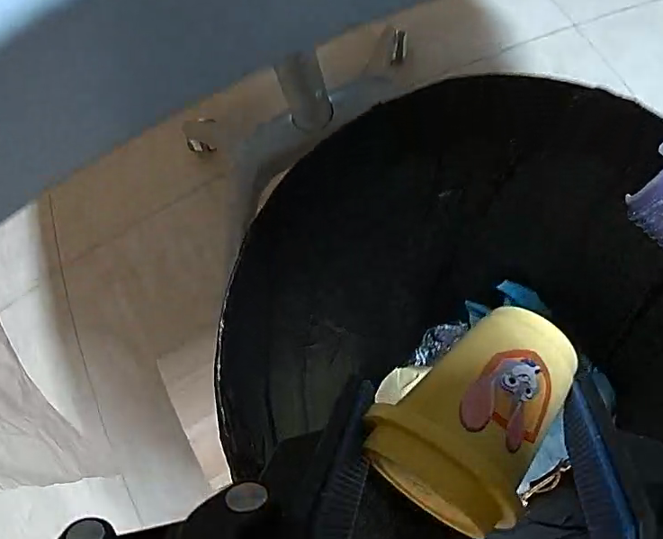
- Compute the norm of the vector from the spot at pixel [452, 171] to the open black trash bin at [383, 216]. I need it in metres.
- Around 0.033 meters, point to point.
- Compute the norm of the vector from the small yellow cartoon-printed paper cup at [473, 428] to the tiled floor at [653, 9]. I need it in metres.
- Around 1.230 meters, point to point.
- Compute the norm of the vector from the spot at pixel [142, 357] to the spot at pixel [582, 476]. I need it in metres.
- Around 0.888 meters, point to point.
- Compute the norm of the vector from the spot at pixel [407, 77] to the spot at pixel [222, 256]. I need it in metres.
- Around 0.458 meters, point to point.
- Compute the norm of the vector from the spot at pixel [594, 160] to the spot at pixel [483, 350]. I need it in metres.
- Around 0.139 meters, point to point.
- Which is closer to where the photo was taken from, the open black trash bin at [383, 216] or the spot at pixel [222, 256]?
- Pretty sure it's the open black trash bin at [383, 216].
- Say which is nearer to the lens: the tiled floor at [653, 9] or the small yellow cartoon-printed paper cup at [473, 428].
- The small yellow cartoon-printed paper cup, by the look of it.
- What's the distance to the spot at pixel [483, 350] from the camera position, in metres?
- Approximately 0.101 meters.
